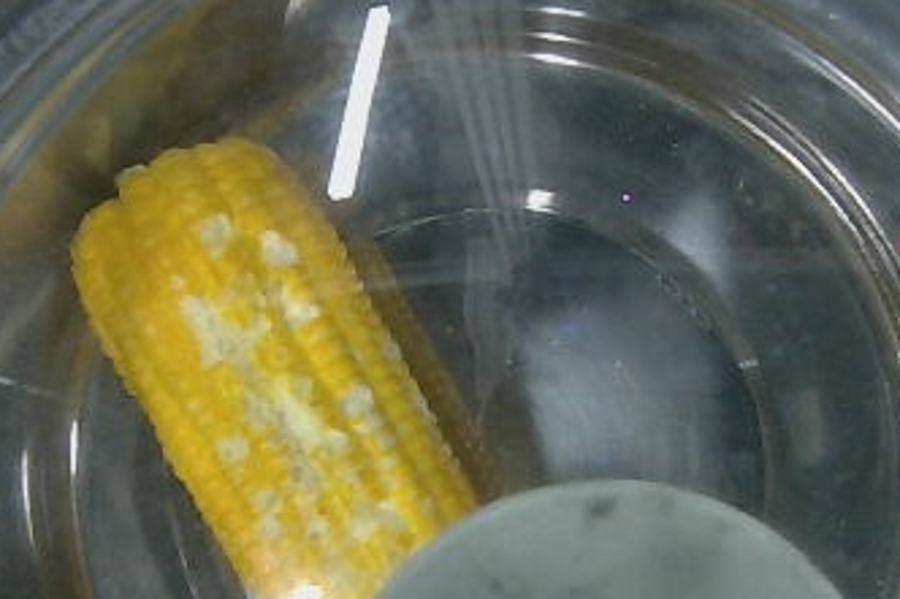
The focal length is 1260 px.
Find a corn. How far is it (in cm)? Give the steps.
Position in the image: (229, 307)
Endpoints: (166, 451), (387, 325)
Size in pixels = √((387 - 166)² + (451 - 325)²) = 254 px
Physical size ≈ 4.9 cm
Distance = focal length × physical size / size in pixels = 1260 × 4.9 / 254 = 24.3 cm
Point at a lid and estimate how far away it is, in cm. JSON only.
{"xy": [760, 177], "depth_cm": 26.1}
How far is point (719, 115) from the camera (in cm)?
25.3
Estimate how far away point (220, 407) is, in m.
0.237
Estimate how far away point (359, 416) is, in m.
0.240
